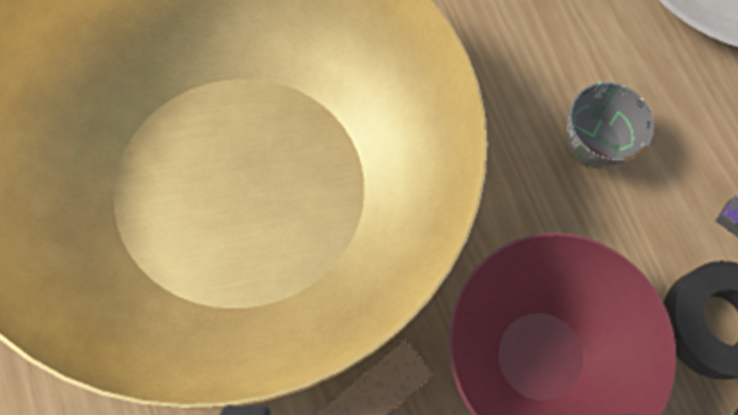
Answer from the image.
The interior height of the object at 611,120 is 3 centimetres.
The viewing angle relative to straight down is 19°.
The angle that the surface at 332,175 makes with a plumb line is 90°.
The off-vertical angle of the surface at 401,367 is 90°.
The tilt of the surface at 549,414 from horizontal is 52°.
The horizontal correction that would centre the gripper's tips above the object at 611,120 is 22 centimetres.
